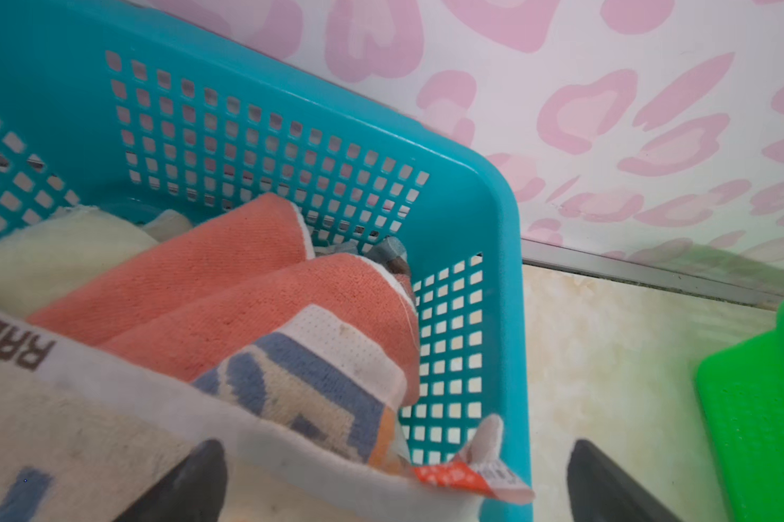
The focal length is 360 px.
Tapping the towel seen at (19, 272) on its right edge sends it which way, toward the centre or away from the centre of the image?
away from the centre

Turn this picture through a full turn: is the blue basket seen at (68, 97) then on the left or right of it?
left

